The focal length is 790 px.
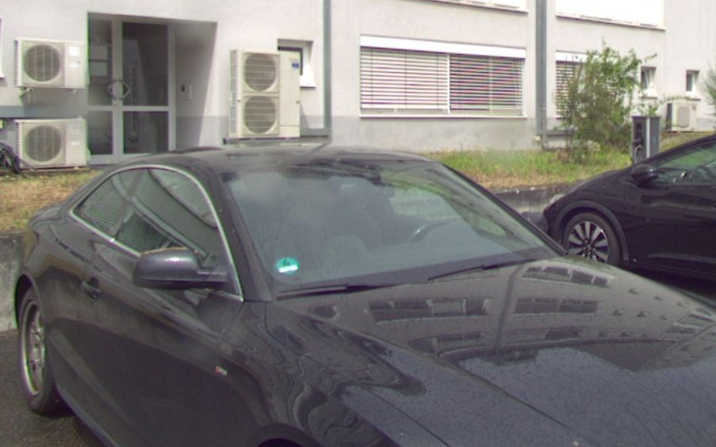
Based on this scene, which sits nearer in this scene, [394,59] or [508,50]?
[394,59]

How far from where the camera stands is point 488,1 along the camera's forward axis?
15665 millimetres

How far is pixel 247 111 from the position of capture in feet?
39.6

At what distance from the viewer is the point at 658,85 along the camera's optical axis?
62.4ft

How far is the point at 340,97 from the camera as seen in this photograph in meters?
13.6

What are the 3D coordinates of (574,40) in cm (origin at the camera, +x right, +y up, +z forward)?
(486, 396, 1703)

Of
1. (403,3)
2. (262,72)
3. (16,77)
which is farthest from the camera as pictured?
(403,3)

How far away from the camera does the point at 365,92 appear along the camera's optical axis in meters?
14.1

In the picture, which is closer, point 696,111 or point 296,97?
point 296,97

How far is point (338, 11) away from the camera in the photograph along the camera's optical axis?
13.5m

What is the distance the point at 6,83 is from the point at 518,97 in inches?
385

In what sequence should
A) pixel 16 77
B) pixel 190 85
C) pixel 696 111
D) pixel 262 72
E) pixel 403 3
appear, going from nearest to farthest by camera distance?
pixel 16 77 → pixel 262 72 → pixel 190 85 → pixel 403 3 → pixel 696 111

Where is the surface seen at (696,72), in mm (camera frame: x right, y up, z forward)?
(9150, 3892, 20182)

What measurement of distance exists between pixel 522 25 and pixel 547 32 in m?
0.78

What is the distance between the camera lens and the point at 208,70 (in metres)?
12.6

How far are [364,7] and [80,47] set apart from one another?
4.98 meters

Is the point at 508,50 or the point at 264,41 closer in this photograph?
the point at 264,41

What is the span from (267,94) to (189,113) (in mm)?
1755

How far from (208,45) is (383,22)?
10.6 feet

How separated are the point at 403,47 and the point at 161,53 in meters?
4.31

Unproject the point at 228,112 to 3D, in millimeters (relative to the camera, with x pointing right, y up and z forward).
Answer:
(-1976, 1688, 12507)

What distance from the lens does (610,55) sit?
1783 cm

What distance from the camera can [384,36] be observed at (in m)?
14.1
